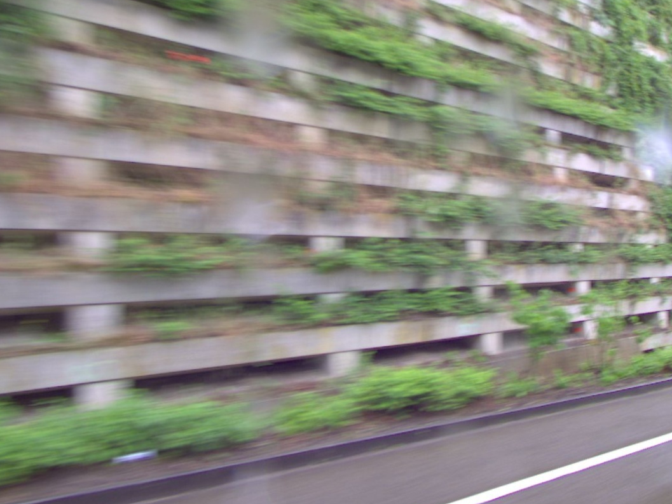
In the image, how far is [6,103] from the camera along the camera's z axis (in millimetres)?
5234

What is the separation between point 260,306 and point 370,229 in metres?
1.56

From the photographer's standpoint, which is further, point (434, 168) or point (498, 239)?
point (498, 239)

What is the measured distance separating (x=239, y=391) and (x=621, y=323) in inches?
223

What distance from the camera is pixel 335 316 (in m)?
6.75

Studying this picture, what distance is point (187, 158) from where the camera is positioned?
6.13 m

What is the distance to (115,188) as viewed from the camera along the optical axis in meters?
5.70

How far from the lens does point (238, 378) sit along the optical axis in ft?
20.1

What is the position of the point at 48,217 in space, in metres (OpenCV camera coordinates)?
(-2.27, -0.25, 5.32)

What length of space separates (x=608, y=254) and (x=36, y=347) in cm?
831

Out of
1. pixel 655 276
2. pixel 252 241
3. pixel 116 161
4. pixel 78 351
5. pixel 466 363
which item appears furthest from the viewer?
pixel 655 276

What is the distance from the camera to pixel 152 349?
5426 mm

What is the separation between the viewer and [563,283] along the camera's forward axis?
970cm

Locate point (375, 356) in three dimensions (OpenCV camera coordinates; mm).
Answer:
(458, 1150, 7170)

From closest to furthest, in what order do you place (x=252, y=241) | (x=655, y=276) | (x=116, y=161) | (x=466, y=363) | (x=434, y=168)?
(x=116, y=161)
(x=252, y=241)
(x=466, y=363)
(x=434, y=168)
(x=655, y=276)

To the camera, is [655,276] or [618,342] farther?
[655,276]

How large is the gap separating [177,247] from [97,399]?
4.59ft

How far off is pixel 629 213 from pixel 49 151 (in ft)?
29.7

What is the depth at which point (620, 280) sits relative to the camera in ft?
32.4

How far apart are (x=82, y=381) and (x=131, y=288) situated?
32.7 inches

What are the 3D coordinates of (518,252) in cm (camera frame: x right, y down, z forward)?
(259, -1, 878)

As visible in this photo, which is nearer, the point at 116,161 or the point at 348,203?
the point at 116,161

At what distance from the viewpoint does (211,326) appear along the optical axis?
5893mm
